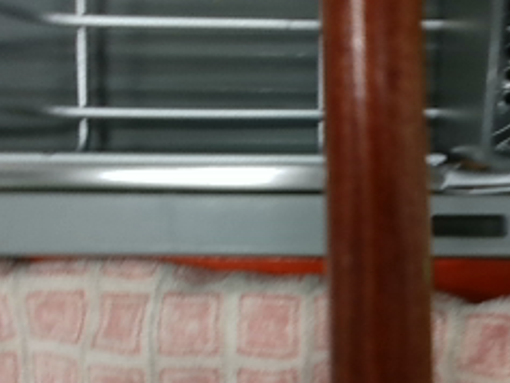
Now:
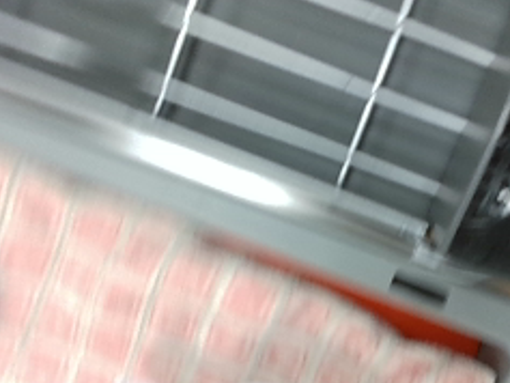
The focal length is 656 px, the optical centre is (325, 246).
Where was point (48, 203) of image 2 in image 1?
out of view
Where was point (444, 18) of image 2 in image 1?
out of view
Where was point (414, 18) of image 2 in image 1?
out of view
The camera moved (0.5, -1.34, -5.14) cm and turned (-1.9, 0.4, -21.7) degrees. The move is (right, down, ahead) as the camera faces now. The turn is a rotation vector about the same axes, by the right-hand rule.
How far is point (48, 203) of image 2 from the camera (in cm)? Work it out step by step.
Same point in image 1: out of view, so can't triangulate
Estimated depth ≈ 24.3 cm
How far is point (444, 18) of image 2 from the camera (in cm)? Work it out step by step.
Same point in image 1: out of view, so can't triangulate
Estimated depth ≈ 28.7 cm
